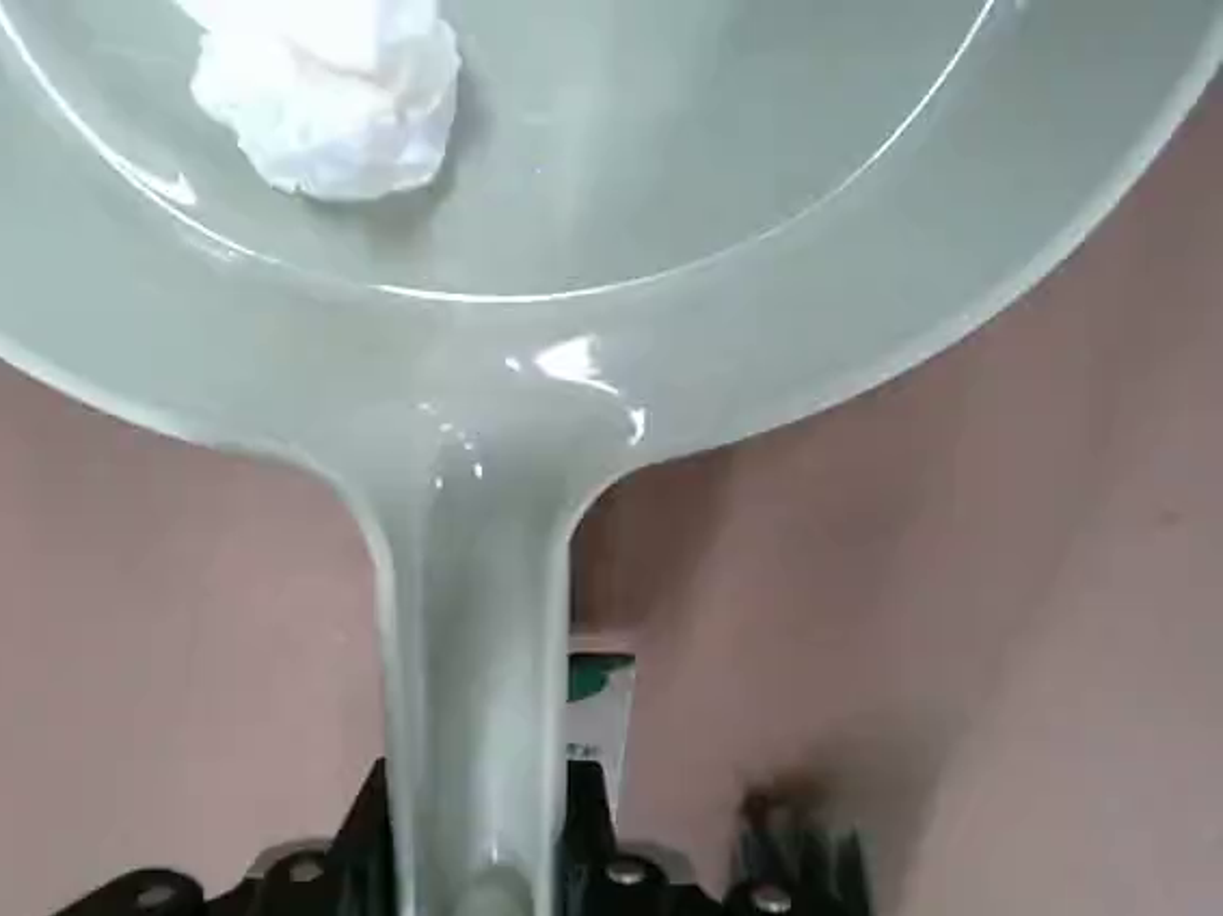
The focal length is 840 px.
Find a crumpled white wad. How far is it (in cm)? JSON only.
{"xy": [333, 89], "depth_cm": 15.8}
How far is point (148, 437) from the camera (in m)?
0.195
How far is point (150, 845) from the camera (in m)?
0.247
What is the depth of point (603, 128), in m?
0.163
